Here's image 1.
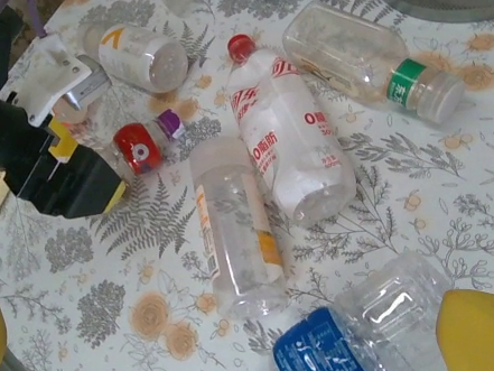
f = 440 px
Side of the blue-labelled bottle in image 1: right.
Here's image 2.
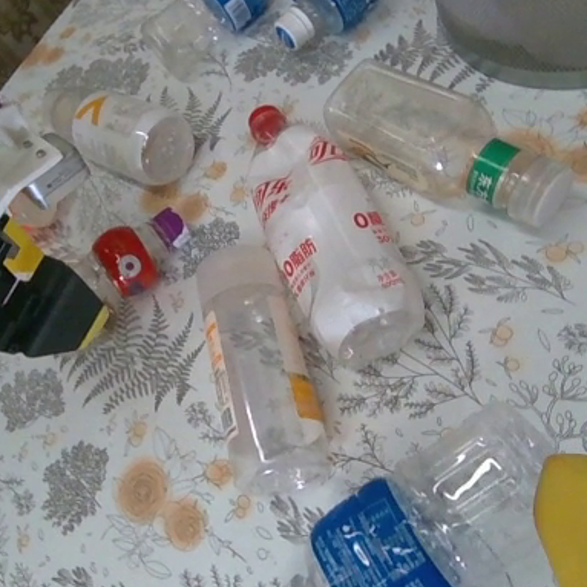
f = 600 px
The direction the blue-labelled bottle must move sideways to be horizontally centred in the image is left.
